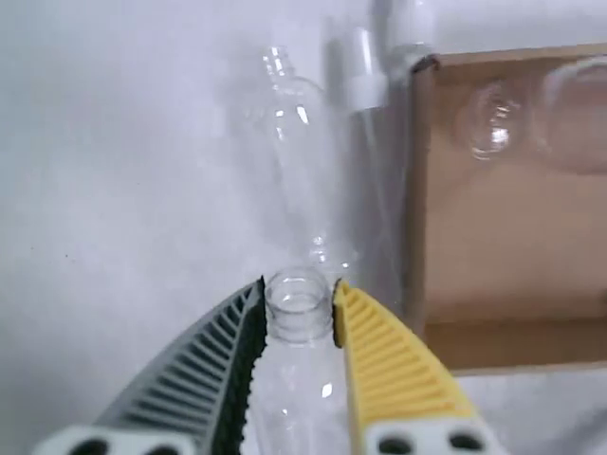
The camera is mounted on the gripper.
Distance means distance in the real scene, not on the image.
For the log: distance between pixel [266, 409] and pixel [547, 27]? Reply in plain English. The Euclidean distance from pixel [266, 409] to pixel [547, 27] measures 0.278 m.
What's the distance to pixel [251, 81] from the camera position? Reply in plain English. From the viewpoint of this photo, pixel [251, 81] is 0.233 m away.
what depth is pixel [106, 263] at
Reply in plain English. Relative to the camera, pixel [106, 263] sits at a depth of 0.261 m.
Can you measure pixel [319, 93] to pixel [131, 28]? Reply in plain English. Pixel [319, 93] and pixel [131, 28] sit about 0.103 m from each other.
camera to pixel [547, 27] distance pls
Reply in plain English. Pixel [547, 27] has a depth from the camera of 0.226 m.
